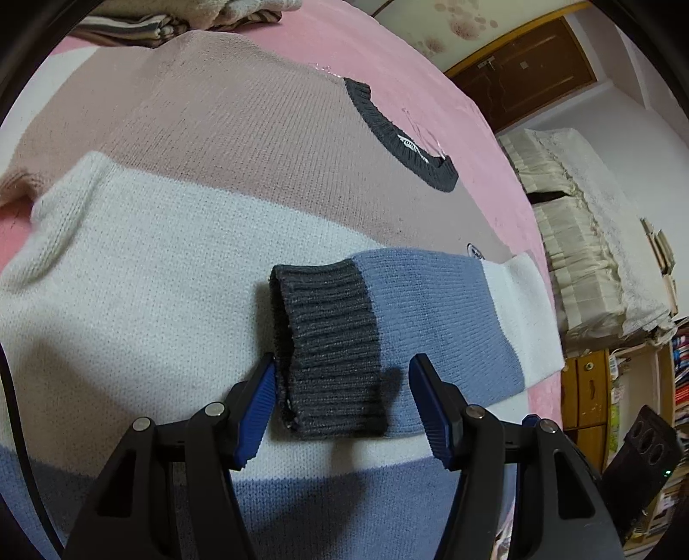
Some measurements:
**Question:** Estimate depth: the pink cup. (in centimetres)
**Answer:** Not visible.

